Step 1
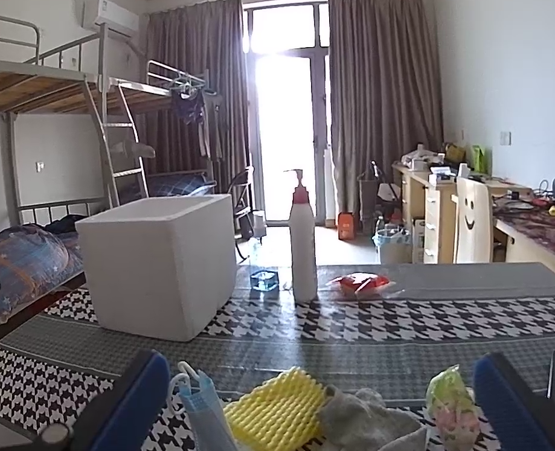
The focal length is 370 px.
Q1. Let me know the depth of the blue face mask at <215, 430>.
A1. ~0.218 m

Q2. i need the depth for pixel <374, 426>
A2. ~0.251 m

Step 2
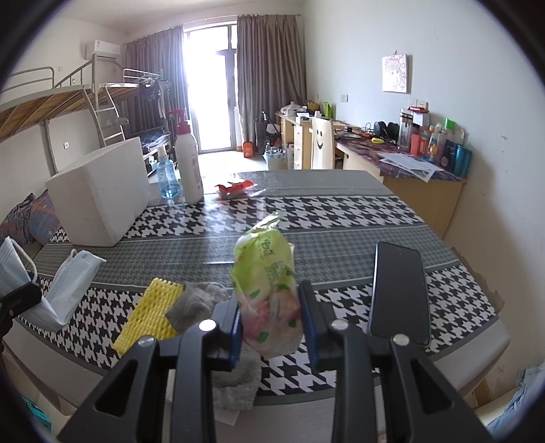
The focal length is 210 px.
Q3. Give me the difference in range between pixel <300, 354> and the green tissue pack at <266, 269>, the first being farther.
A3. ~0.065 m

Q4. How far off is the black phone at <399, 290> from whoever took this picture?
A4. ~0.206 m

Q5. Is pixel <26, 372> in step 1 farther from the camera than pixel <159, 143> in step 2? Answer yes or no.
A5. no

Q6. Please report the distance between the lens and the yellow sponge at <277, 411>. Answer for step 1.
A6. ~0.272 m

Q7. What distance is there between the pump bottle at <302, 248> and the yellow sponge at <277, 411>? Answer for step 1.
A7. ~0.289 m

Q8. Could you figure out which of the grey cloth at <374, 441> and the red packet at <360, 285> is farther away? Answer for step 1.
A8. the red packet

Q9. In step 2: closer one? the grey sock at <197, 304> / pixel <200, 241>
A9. the grey sock at <197, 304>

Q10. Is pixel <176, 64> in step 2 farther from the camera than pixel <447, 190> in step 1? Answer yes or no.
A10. yes

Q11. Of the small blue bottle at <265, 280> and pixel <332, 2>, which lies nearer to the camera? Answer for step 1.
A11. the small blue bottle at <265, 280>

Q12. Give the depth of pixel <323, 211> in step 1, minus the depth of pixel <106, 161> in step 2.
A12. 3.910 m

